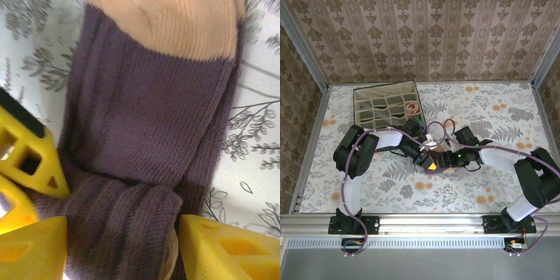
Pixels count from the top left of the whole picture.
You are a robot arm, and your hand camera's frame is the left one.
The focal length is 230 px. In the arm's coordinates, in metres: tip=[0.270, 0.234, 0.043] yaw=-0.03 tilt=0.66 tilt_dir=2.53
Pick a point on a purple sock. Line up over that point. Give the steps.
Purple sock: at (155, 116)
Going straight down, the gripper lands at: (124, 226)
Gap right in the picture: about 0.004 m
Gap up in the picture: about 0.044 m
Picture right, in the arm's axes = (cos(yaw), sin(yaw)) = (cos(-0.03), sin(-0.03)) = (1.000, -0.030)
Picture up, in the arm's axes = (-sin(yaw), cos(yaw)) = (0.030, 1.000)
Move = gap right * picture right + gap up * picture up = 0.004 * (1.000, -0.030) + 0.044 * (0.030, 1.000) = (0.005, 0.044) m
Target = tip + move = (0.270, 0.234) + (0.005, 0.044) = (0.275, 0.278) m
Length of the move = sqrt(0.005^2 + 0.044^2) = 0.044 m
Already lined up (within 0.02 m)? 0.044 >= 0.02, so no
